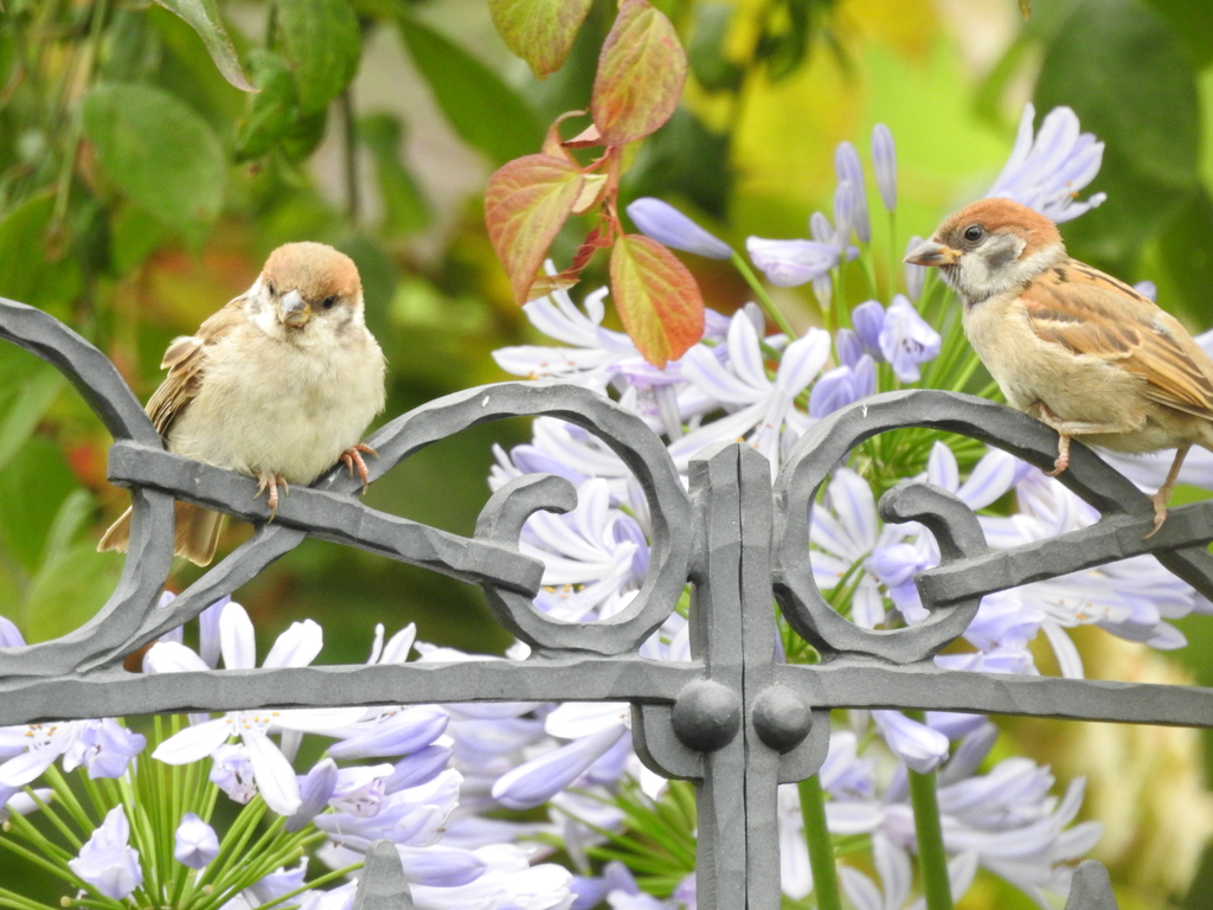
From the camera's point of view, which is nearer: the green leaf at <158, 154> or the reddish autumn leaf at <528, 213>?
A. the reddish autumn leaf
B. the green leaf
A

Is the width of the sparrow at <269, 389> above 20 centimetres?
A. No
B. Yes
A

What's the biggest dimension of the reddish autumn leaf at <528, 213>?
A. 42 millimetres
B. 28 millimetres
A

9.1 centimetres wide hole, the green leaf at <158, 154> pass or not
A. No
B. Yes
B

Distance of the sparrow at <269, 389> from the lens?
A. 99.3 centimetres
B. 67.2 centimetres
B

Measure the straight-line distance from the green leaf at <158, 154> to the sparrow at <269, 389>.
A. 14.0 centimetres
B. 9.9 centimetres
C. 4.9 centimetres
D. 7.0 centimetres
A

